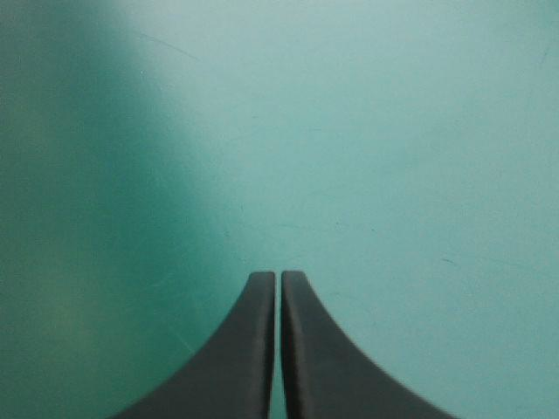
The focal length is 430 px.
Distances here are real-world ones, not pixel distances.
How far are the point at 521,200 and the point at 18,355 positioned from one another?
0.280 meters

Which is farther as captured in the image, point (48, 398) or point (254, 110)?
point (254, 110)

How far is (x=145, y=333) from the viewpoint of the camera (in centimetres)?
22.6

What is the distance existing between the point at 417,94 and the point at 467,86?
0.033 meters

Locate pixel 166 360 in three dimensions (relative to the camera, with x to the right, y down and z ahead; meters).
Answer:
(-0.055, 0.086, 0.218)

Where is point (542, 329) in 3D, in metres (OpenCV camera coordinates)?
(0.124, 0.066, 0.203)

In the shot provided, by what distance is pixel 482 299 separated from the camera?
0.212m

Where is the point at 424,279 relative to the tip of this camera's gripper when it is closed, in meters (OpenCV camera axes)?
(0.073, 0.015, 0.100)

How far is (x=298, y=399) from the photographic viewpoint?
0.065 meters

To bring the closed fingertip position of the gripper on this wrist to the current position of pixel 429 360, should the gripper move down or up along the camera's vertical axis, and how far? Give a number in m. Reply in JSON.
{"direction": "down", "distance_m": 0.048}

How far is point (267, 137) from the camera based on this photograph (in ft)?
0.917

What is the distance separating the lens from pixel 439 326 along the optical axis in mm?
207

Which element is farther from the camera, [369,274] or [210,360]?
[369,274]

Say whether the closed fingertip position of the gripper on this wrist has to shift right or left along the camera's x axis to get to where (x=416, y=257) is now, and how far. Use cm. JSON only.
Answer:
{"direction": "right", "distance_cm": 7.1}

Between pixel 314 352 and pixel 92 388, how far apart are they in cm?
18.3

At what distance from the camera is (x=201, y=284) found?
235 mm

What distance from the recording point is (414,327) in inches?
8.19

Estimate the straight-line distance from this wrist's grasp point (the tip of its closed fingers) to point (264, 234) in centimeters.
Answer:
12.4

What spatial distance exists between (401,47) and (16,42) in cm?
31.8

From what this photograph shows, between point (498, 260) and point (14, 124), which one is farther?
point (14, 124)

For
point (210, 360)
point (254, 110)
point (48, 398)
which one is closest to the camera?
point (210, 360)

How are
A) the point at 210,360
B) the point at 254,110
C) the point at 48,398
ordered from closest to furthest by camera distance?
the point at 210,360
the point at 48,398
the point at 254,110

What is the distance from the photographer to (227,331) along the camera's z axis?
8.5 cm

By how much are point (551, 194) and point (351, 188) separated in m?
0.108

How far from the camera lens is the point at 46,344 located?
0.753 feet

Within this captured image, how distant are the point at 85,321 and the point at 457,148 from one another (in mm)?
232

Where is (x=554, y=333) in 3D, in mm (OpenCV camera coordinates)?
(129, 68, 202)
